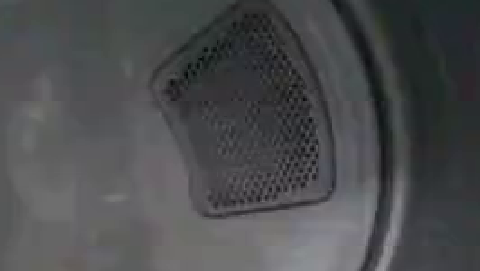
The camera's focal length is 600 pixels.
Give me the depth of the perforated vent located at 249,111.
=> 58.4 centimeters.
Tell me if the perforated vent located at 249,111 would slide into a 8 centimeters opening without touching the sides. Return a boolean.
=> False
